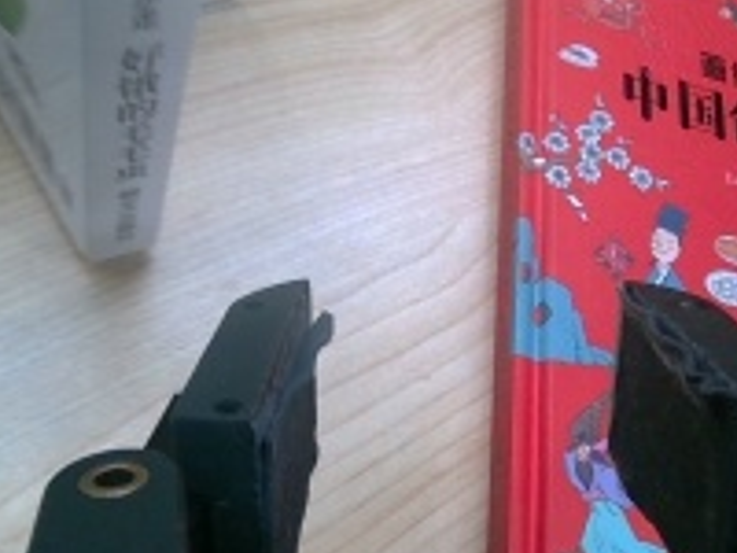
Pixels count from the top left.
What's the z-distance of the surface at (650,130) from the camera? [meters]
about 0.228 meters

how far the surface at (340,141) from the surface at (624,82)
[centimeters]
about 8.6 centimeters

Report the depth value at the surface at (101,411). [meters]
about 0.169 meters

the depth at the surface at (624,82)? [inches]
about 9.1 inches

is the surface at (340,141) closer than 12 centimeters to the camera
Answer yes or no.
no

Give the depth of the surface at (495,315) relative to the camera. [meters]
about 0.205 meters

